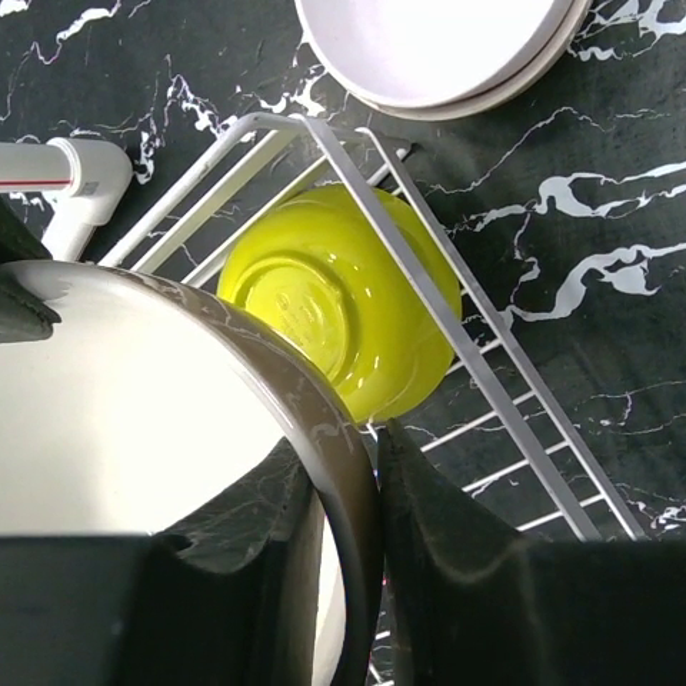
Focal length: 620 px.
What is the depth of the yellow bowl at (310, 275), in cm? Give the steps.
Actual span ~ 10.0 cm
Edges: (265, 217), (401, 414)
Span in the image = sqrt((401 - 265)**2 + (414 - 217)**2) = 239 px
Depth = focal length * actual span / span in the image = 620 * 10.0 / 239 = 25.9 cm
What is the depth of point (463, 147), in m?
0.296
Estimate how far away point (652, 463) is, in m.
0.291
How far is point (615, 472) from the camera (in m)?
0.299
